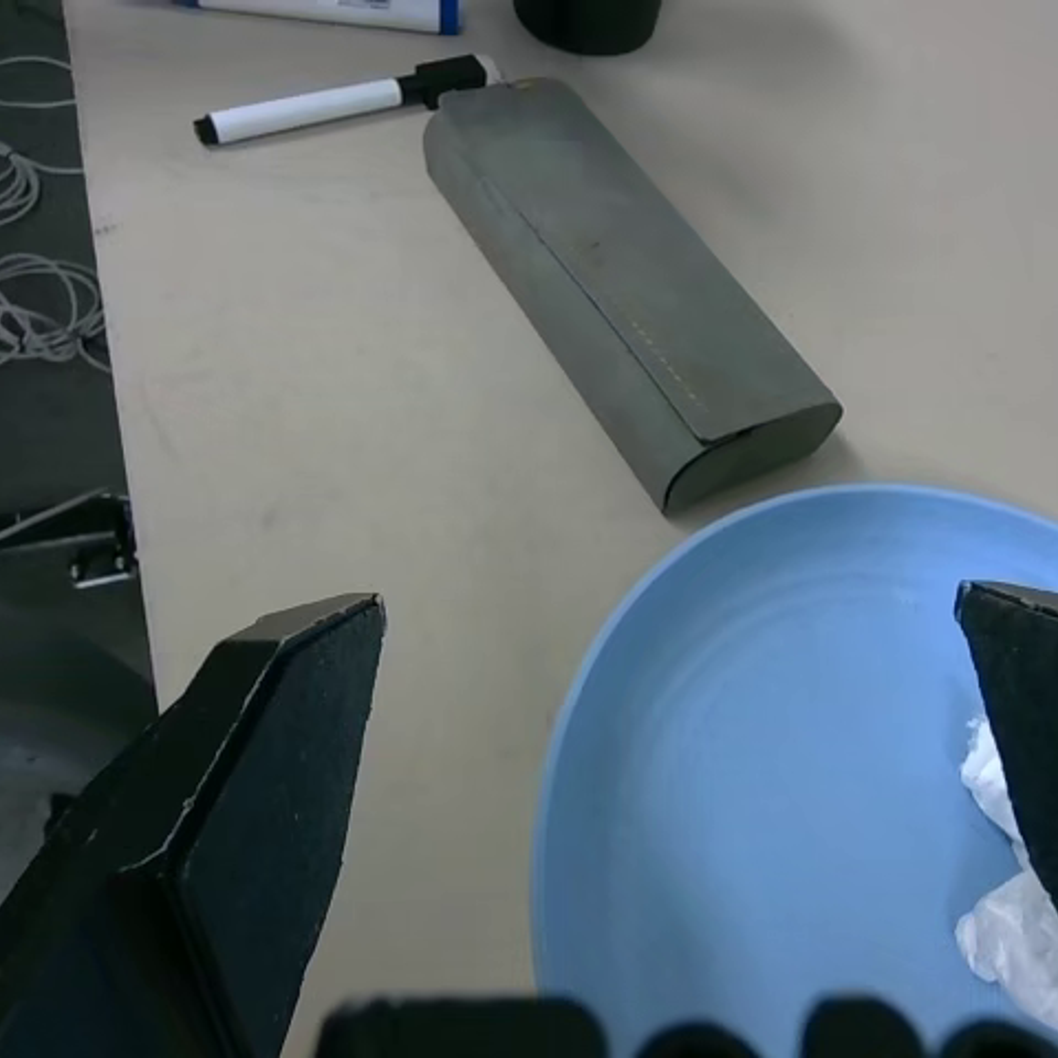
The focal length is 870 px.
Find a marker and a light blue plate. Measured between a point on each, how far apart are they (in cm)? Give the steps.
Marker: at (466, 71), depth: about 30.4 cm
Light blue plate: at (761, 843), depth: about 17.9 cm
Offset across the image: about 23.8 cm
Depth offset = 30.4 - 17.9 = 12.5 cm
Distance = sqrt(offset across the image^2 + depth offset^2) = sqrt(23.8^2 + 12.5^2) = 26.9 cm
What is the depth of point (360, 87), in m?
0.292
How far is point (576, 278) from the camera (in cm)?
23.3
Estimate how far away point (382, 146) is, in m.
0.289
